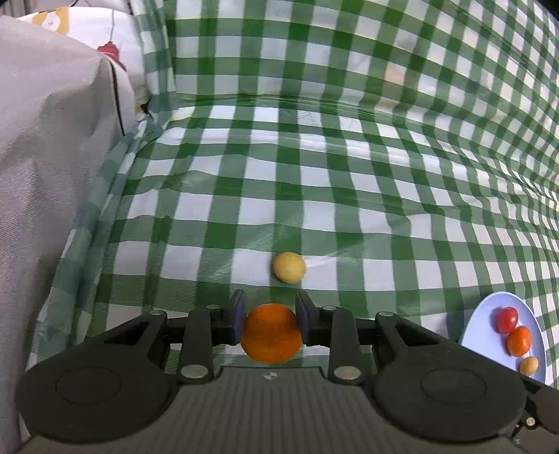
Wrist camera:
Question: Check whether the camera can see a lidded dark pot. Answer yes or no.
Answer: No

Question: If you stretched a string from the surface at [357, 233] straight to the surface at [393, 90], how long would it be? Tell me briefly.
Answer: It's about 0.249 m.

